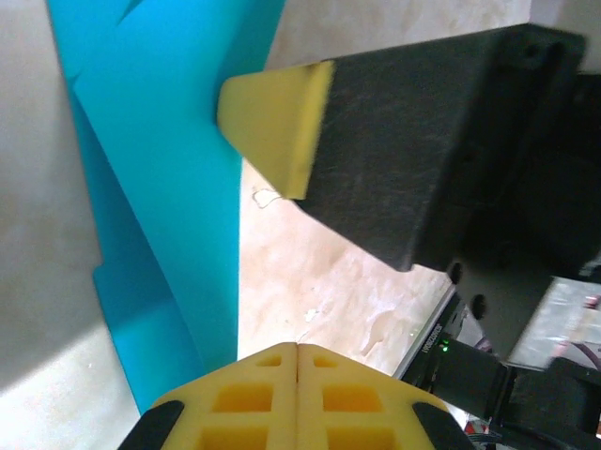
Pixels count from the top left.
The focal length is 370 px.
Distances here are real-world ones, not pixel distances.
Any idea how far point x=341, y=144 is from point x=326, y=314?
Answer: Going straight from point x=341, y=144 to point x=326, y=314 covers 12.6 cm.
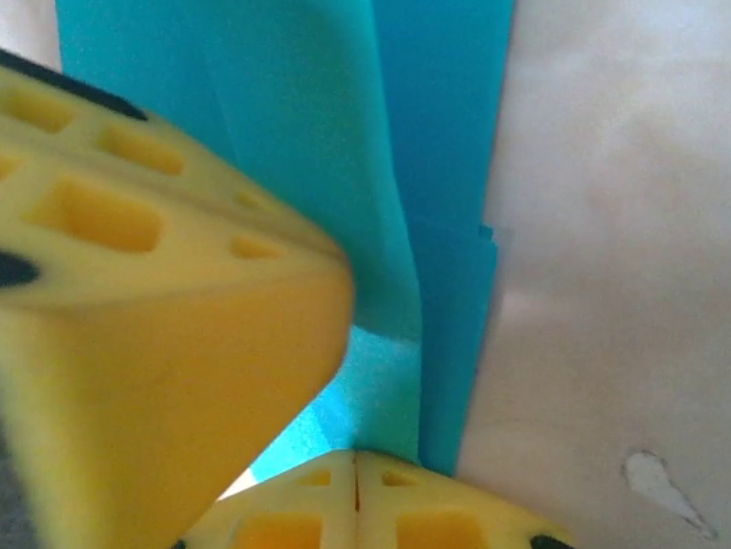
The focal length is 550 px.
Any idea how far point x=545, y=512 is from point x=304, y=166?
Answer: Going straight from point x=545, y=512 to point x=304, y=166 covers 5.9 cm.
